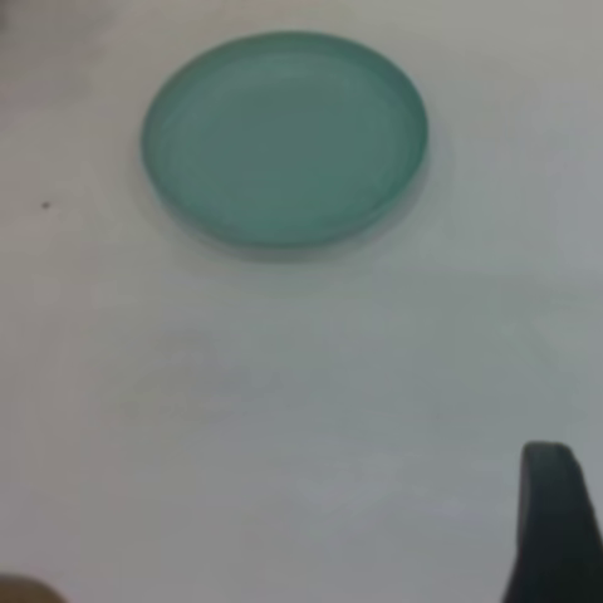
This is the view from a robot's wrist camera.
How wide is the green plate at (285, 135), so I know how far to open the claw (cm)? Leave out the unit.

20.2

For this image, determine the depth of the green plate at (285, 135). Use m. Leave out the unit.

0.560

